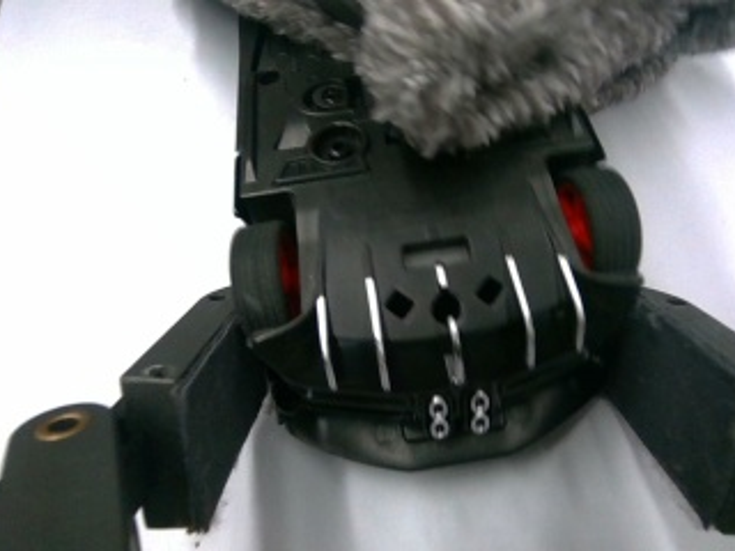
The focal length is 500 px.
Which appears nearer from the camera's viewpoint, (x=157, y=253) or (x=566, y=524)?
(x=566, y=524)

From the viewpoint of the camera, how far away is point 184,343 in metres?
0.068

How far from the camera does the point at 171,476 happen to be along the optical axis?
6.1 cm

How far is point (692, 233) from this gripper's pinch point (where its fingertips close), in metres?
0.067

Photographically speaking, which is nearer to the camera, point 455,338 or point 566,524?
point 455,338

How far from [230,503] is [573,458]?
2.71 inches

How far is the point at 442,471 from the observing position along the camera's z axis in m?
0.099

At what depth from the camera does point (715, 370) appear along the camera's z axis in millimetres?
61

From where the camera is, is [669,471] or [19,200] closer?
[669,471]

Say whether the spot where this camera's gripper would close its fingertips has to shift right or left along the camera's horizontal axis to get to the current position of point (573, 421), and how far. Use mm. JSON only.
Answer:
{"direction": "right", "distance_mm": 28}

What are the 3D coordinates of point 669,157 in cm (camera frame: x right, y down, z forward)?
(7.9, -3.1, 12.6)

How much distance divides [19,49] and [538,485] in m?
0.207

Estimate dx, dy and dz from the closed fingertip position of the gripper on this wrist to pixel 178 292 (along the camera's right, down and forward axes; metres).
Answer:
(-0.060, -0.002, 0.012)

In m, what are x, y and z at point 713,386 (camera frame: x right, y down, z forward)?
(0.044, 0.014, 0.061)

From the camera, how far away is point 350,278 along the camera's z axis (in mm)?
74

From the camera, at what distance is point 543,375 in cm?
7.7

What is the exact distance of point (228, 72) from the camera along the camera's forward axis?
0.517ft

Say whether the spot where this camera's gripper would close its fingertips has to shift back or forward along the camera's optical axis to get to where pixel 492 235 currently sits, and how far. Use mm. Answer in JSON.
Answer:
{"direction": "back", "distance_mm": 37}

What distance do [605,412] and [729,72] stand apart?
10.9 cm

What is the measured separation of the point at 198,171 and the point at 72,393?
6.5 cm

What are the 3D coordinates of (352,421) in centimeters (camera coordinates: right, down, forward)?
(-0.2, 2.3, 8.0)

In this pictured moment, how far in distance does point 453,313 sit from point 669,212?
0.261ft

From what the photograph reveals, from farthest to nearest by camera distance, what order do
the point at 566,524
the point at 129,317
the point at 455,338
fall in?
the point at 129,317, the point at 566,524, the point at 455,338

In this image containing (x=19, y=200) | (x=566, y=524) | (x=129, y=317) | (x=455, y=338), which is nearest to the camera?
(x=455, y=338)

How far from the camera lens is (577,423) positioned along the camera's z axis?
0.100m

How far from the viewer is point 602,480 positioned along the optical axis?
0.310 ft

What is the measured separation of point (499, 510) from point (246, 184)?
3.00 inches
